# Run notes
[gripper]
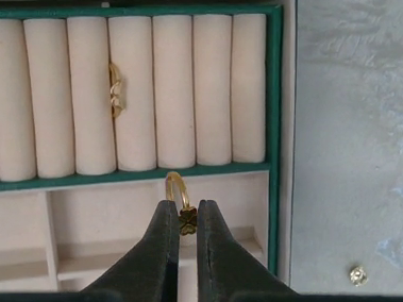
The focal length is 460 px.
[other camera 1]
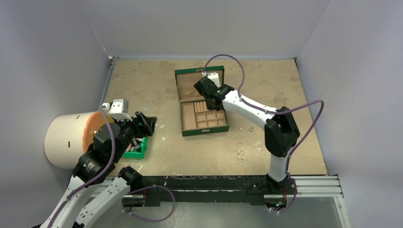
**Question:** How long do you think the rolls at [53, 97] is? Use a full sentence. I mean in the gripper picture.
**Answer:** Taking its longest dimension, the rolls at [53, 97] measures about 6.1 cm.

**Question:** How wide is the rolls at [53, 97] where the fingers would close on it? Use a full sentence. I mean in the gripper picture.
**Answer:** Edge to edge, the rolls at [53, 97] spans 1.5 cm.

